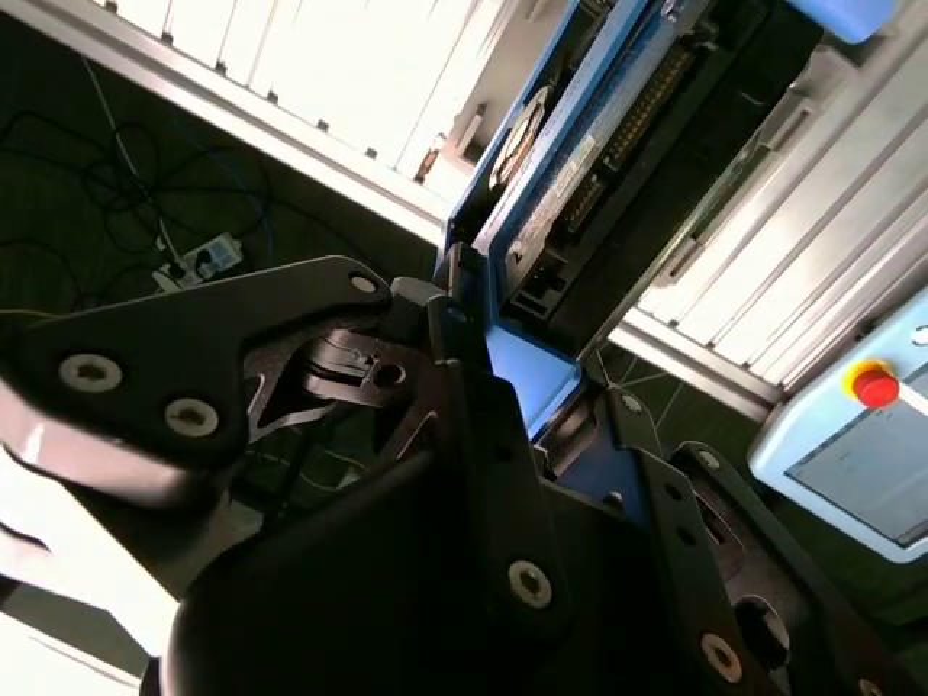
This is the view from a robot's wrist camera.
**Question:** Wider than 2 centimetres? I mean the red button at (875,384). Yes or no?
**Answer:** yes

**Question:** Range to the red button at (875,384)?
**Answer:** about 43.5 centimetres

